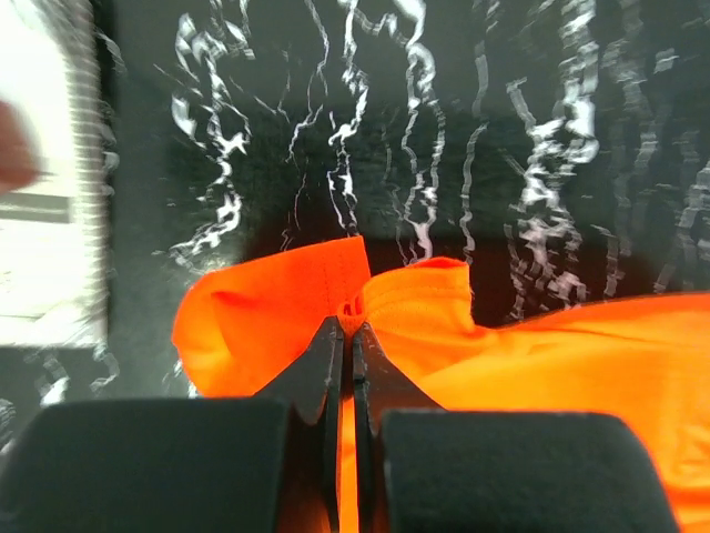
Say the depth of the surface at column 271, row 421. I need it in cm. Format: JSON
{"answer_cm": 3.7}

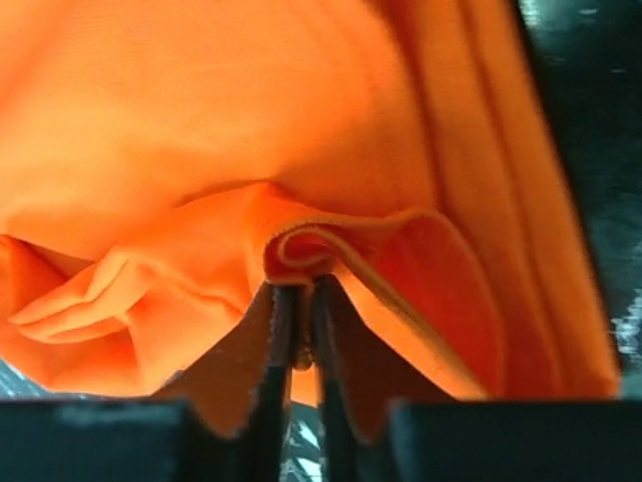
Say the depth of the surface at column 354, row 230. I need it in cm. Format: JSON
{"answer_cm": 13.5}

